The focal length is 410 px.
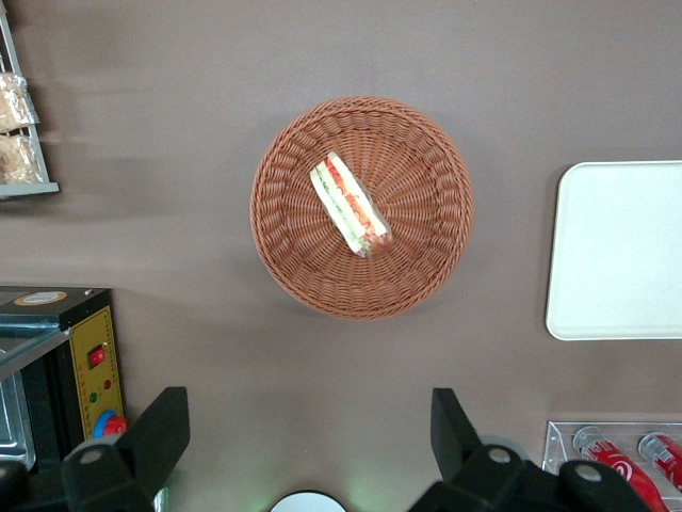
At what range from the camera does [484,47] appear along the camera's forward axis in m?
0.549

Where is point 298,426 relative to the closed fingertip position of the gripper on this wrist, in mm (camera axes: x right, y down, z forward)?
(-62, 220, 519)

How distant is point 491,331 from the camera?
640 millimetres

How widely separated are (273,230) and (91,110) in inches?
12.05

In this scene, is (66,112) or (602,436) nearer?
(66,112)

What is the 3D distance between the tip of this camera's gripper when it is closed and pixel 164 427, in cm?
5.6

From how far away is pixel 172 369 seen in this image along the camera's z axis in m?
0.662

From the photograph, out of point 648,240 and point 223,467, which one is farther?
point 223,467

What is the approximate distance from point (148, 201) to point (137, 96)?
144 mm

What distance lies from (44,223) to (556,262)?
2.511 feet

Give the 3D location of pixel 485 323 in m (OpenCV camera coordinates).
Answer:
(0.218, 0.096, 0.637)

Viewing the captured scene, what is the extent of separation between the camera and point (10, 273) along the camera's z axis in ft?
2.067

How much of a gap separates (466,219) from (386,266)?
0.434 feet

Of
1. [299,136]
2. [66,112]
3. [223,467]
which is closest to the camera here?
[299,136]

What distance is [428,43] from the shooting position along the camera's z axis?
0.549m

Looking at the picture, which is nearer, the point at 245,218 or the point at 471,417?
the point at 245,218

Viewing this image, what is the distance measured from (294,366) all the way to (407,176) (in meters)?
0.341

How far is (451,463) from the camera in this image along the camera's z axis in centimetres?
12.0

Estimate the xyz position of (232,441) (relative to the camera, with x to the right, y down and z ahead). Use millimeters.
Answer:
(-187, 301, 691)

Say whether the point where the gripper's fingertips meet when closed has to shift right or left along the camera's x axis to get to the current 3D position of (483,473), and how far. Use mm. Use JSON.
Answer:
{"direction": "right", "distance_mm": 45}

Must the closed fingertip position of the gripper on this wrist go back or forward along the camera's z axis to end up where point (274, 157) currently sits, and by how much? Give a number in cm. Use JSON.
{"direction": "forward", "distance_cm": 36.9}

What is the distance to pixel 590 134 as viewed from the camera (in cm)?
57.1

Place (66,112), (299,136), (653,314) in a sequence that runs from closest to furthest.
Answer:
1. (299,136)
2. (66,112)
3. (653,314)

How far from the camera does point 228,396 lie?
2.205 ft

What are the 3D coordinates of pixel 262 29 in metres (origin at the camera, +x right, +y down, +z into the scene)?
(-0.108, -0.309, 0.548)

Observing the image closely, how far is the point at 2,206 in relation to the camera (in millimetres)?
607

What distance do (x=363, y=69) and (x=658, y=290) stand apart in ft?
1.783
